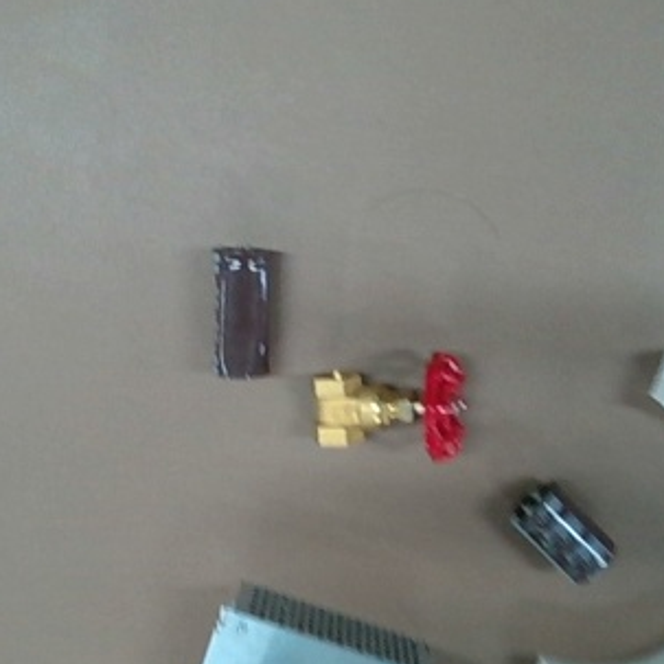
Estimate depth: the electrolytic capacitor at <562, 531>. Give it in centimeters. around 41.9 cm
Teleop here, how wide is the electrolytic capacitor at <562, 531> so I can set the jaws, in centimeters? around 2.8 cm
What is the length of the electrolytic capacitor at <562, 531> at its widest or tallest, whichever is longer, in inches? around 2.1 in
